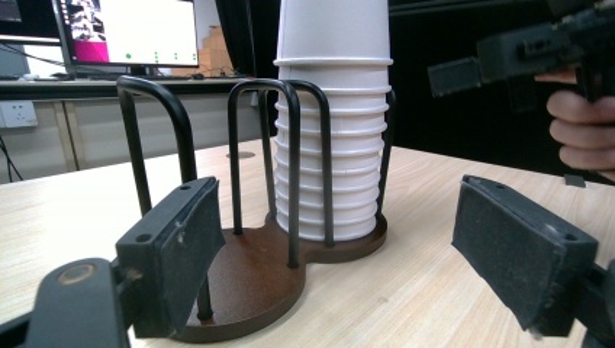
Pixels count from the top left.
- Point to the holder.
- 247,273
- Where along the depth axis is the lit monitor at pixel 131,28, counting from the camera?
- roughly 61.5 inches
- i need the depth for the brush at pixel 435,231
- no brush in this image
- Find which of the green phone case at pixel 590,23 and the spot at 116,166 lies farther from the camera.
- not in frame
